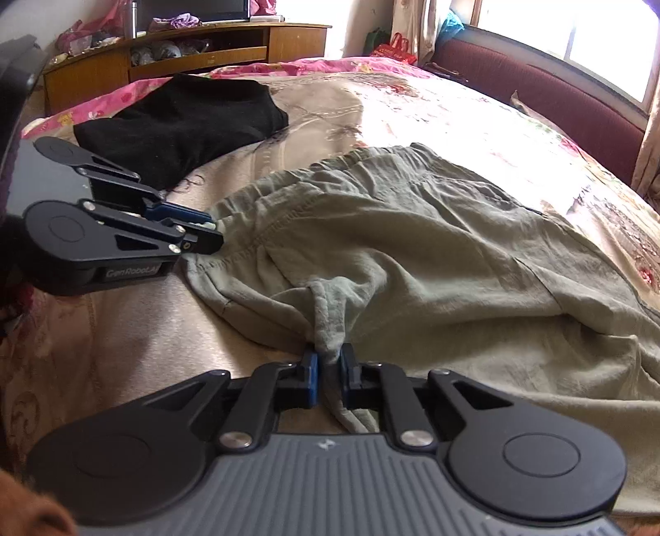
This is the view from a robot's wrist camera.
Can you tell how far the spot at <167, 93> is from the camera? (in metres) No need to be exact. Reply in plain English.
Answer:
The camera is separated from the spot at <167, 93> by 0.33 m.
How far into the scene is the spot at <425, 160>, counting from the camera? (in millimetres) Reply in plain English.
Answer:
In camera coordinates, the spot at <425, 160> has a depth of 341 mm.
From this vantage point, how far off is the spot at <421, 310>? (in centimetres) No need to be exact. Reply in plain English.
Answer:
In this image, the depth of the spot at <421, 310> is roughly 16 cm.
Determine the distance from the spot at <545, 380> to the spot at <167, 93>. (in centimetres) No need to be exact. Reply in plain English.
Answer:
Straight-line distance, the spot at <545, 380> to the spot at <167, 93>: 51 cm.
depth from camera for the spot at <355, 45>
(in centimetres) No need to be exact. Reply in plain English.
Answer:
Measured from the camera, the spot at <355, 45> is 194 cm away.
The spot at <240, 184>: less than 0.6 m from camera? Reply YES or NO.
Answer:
YES
